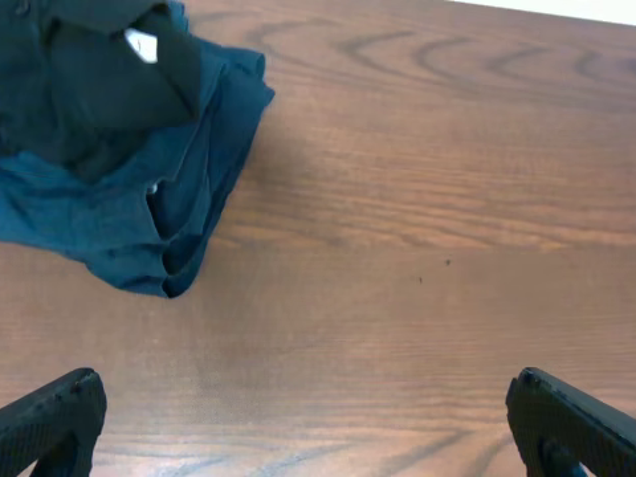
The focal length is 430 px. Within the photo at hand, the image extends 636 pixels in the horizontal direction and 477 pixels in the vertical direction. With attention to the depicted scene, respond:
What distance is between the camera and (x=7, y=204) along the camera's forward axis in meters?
0.306

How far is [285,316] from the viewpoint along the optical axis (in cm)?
40.2

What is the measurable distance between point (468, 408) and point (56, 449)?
15.79 inches

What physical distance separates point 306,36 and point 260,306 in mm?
329

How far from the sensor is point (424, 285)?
1.449 feet

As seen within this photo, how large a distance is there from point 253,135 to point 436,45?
285 millimetres

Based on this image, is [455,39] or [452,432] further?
[455,39]

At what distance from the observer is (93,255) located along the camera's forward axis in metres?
0.341

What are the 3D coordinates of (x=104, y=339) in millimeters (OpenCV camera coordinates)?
(-184, 87, 363)

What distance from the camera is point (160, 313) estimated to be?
1.244 feet

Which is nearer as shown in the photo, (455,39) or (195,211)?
(195,211)

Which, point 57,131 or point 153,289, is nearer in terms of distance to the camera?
point 57,131

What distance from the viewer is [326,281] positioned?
16.59 inches

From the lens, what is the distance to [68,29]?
318mm

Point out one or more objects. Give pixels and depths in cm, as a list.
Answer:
- table [478, 159]: 50.9 cm
- black garment [29, 80]: 29.5 cm
- small white tag [143, 49]: 35.0 cm

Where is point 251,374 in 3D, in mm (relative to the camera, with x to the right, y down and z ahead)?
(-59, 120, 379)

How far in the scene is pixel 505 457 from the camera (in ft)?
1.320

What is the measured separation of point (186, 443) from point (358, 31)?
1.611 ft
